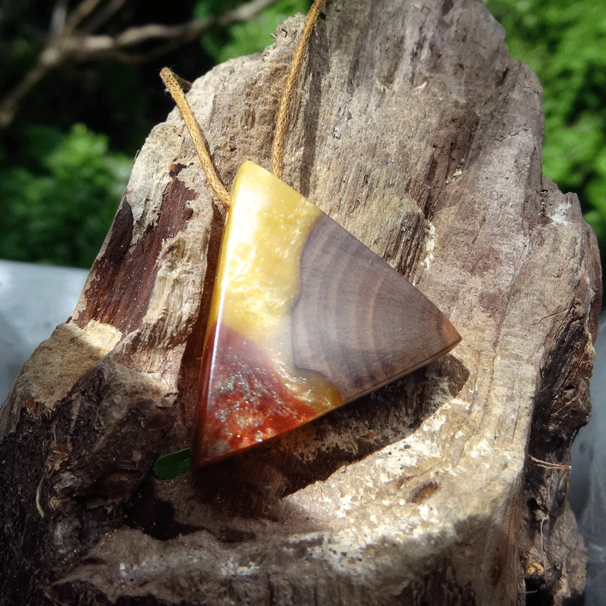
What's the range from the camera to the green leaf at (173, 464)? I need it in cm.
10.9
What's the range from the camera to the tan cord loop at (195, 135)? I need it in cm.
12.9
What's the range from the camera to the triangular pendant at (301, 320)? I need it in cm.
11.3
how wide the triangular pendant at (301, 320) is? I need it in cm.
3.4
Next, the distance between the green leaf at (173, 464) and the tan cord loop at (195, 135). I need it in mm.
52
